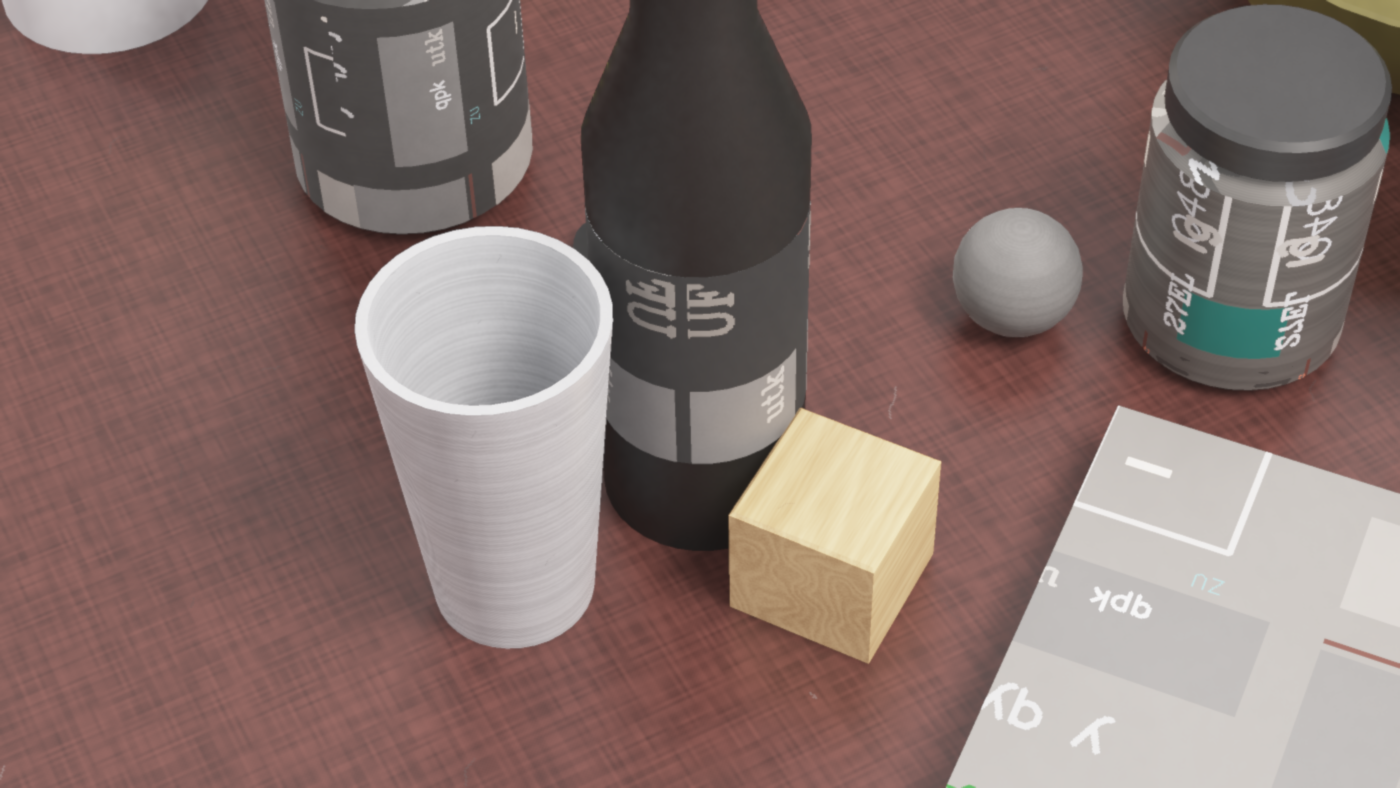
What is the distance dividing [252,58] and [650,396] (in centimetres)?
26.7

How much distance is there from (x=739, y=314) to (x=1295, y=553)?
17.4cm

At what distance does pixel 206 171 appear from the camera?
0.857m

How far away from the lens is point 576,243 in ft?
2.713

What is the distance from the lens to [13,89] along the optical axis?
34.87 inches

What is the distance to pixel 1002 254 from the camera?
30.50 inches

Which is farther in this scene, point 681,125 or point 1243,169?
point 1243,169

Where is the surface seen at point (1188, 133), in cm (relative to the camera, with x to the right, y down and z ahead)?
(13.8, -7.3, 72.3)

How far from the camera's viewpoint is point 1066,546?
719mm

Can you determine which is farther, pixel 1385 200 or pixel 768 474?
pixel 1385 200

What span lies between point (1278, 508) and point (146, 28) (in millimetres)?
426

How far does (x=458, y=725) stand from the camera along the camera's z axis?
709mm

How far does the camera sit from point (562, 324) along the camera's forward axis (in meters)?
0.690

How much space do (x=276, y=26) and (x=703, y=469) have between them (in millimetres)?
199

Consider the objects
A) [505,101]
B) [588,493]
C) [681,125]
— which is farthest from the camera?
[505,101]

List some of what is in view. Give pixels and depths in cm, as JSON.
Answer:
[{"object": "cup", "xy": [499, 462], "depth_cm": 65.2}, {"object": "jar", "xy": [1256, 196], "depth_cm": 72.0}]

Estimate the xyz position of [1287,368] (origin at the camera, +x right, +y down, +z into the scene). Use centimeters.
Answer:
(17.7, -0.8, 77.4)

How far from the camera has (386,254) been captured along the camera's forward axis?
0.830 m
